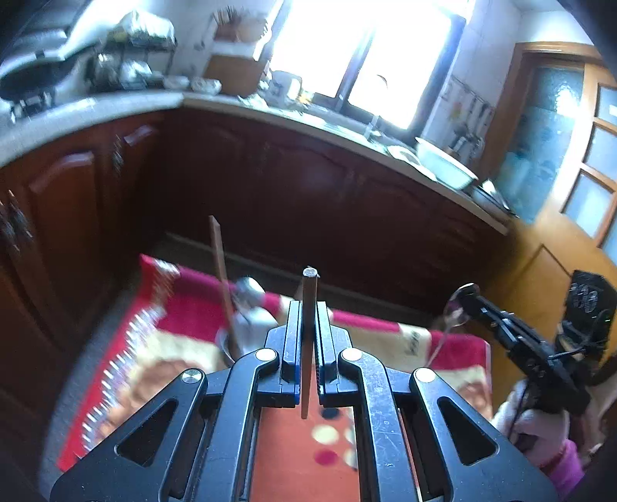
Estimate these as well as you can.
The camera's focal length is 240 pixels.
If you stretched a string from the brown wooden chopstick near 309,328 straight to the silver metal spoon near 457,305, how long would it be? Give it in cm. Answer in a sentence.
As the crow flies, the brown wooden chopstick near 309,328 to the silver metal spoon near 457,305 is 15.7 cm.
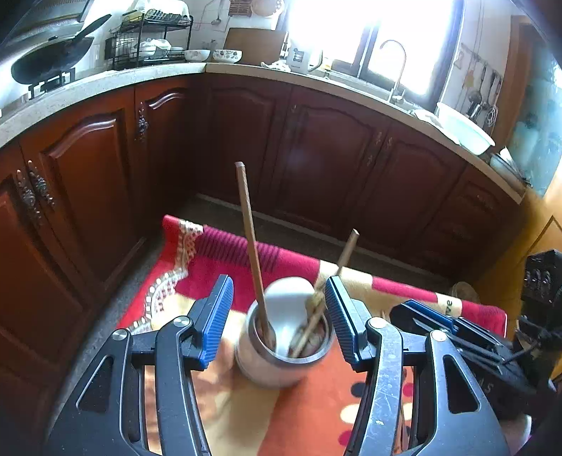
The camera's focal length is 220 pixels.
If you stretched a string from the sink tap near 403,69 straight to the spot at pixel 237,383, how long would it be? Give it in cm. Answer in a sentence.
As the crow flies, the sink tap near 403,69 to the spot at pixel 237,383 is 141.3 cm.
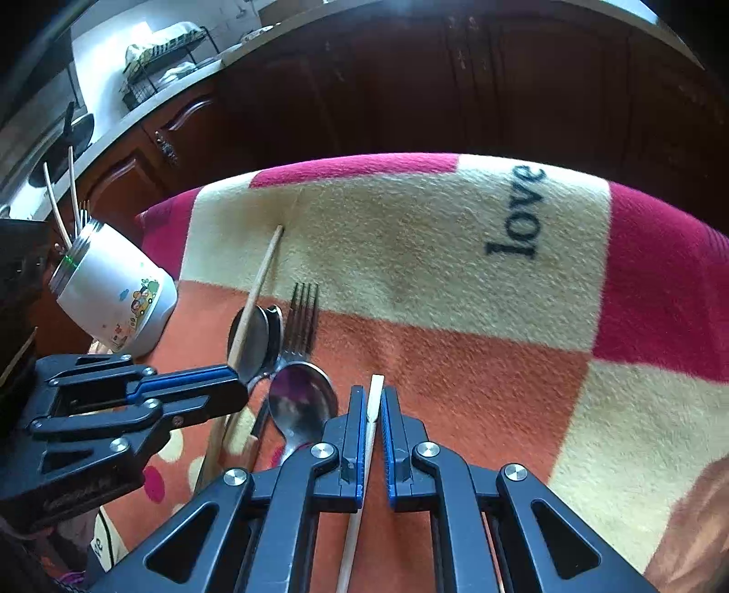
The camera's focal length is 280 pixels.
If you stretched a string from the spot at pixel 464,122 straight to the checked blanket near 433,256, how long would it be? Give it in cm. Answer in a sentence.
As the crow flies, the spot at pixel 464,122 to the checked blanket near 433,256 is 73.7 cm.
